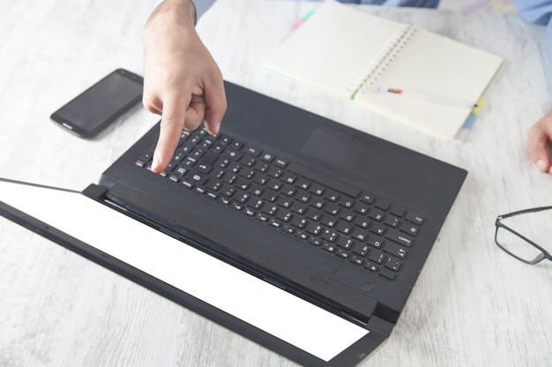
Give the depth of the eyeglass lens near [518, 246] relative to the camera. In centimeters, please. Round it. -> Estimated at 96 centimeters.
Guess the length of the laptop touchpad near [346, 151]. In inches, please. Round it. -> That's around 4 inches.
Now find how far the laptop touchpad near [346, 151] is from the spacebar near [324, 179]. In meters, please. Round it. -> About 0.06 meters.
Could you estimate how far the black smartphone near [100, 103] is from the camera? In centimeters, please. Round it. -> Looks like 110 centimeters.
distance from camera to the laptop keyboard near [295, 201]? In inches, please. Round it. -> The depth is 38 inches.
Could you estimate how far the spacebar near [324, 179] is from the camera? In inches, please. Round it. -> Somewhere near 39 inches.
